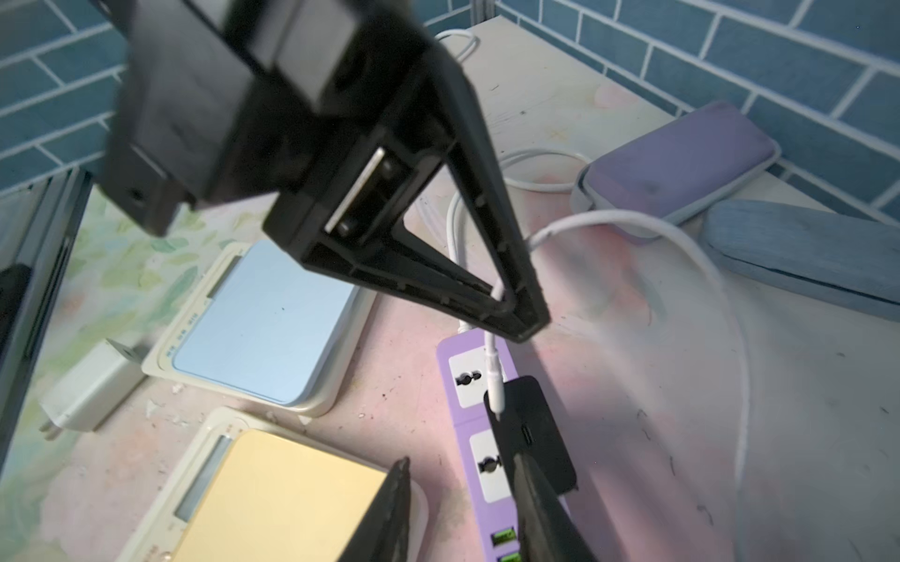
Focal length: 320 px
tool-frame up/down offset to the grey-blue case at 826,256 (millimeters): up 11
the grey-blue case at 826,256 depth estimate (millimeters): 218
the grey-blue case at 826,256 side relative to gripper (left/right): right
